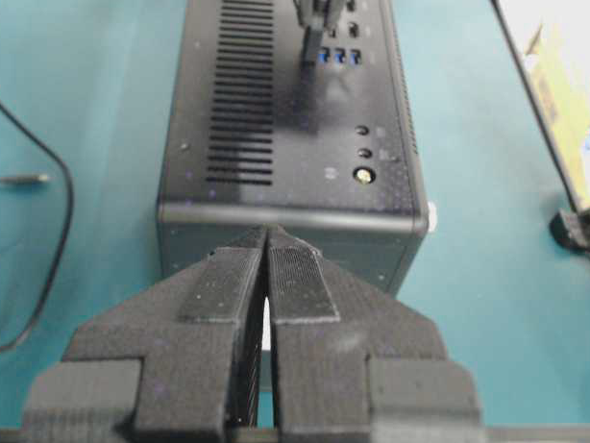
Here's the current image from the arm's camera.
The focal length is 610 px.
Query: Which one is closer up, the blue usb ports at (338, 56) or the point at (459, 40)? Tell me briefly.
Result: The closer one is the blue usb ports at (338, 56).
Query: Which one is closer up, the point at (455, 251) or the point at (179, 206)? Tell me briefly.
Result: The closer one is the point at (179, 206).
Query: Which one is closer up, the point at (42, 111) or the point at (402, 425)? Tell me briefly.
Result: The closer one is the point at (402, 425).
